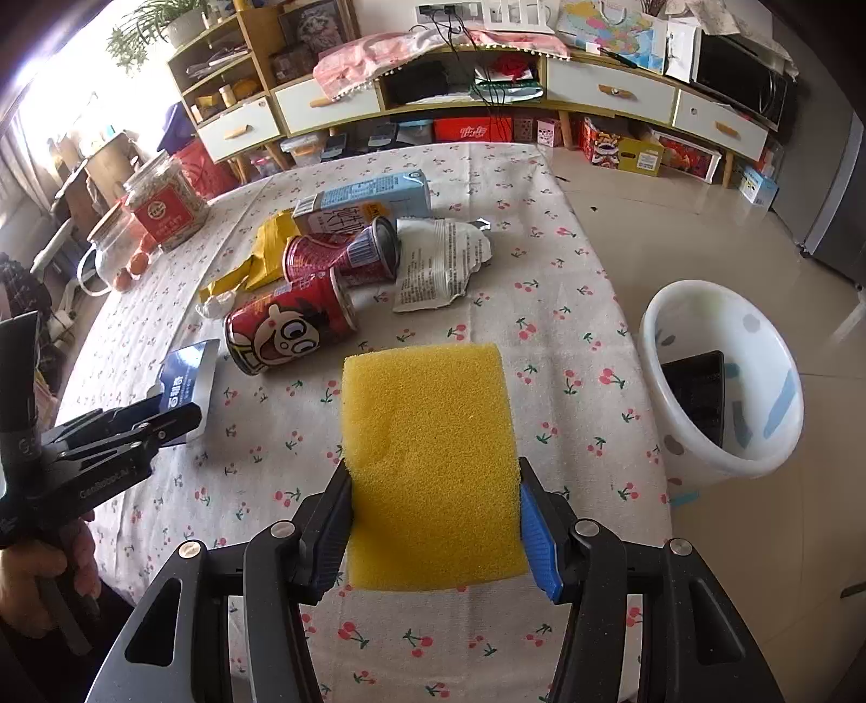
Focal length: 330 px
the yellow sponge is the destination; in depth from the camera, the white wrapper goes closer
Sliding the white wrapper over to the yellow sponge would move it in the image in this vertical direction: down.
